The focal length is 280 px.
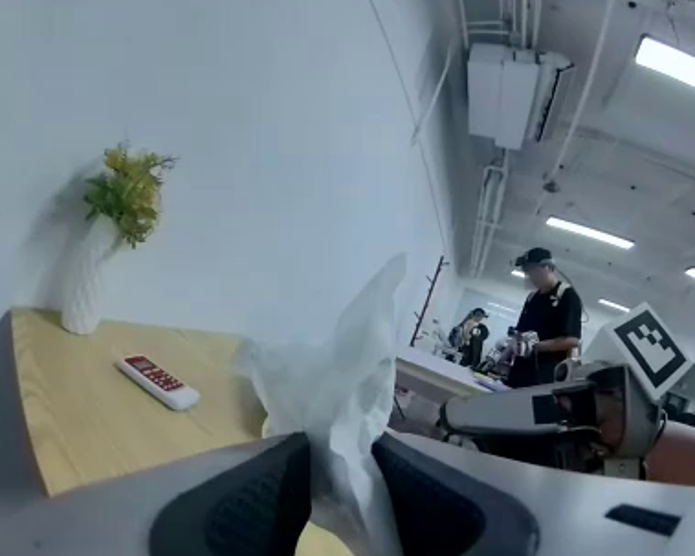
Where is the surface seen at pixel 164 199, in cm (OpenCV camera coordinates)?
(-38.4, -17.2, 51.1)

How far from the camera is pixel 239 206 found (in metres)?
0.699

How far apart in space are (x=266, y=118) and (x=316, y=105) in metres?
0.234

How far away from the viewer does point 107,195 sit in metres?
0.331

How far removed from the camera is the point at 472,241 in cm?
440.8

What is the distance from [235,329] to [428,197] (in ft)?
6.512

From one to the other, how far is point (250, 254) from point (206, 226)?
174mm

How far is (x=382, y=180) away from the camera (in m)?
1.433

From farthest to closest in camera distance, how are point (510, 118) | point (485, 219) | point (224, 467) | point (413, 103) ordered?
point (485, 219) → point (510, 118) → point (413, 103) → point (224, 467)

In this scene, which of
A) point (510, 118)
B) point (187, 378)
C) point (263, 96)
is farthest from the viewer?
point (510, 118)

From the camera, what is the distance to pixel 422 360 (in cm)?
172.5

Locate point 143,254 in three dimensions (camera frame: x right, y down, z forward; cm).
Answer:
(-42.5, -5.6, 50.1)

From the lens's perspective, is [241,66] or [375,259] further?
[375,259]

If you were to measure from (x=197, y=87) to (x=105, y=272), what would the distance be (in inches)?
16.97

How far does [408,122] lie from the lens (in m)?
1.528

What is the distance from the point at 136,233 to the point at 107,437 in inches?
13.23

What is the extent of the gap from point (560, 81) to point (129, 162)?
2516mm

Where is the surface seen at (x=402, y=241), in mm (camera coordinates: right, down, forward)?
(395, -266, 1967)

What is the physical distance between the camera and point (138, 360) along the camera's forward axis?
35.6cm

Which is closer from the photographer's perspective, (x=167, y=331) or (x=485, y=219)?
(x=167, y=331)

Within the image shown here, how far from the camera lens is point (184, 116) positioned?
0.494 meters

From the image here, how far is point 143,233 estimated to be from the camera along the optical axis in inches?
16.90

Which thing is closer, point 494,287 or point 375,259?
point 375,259
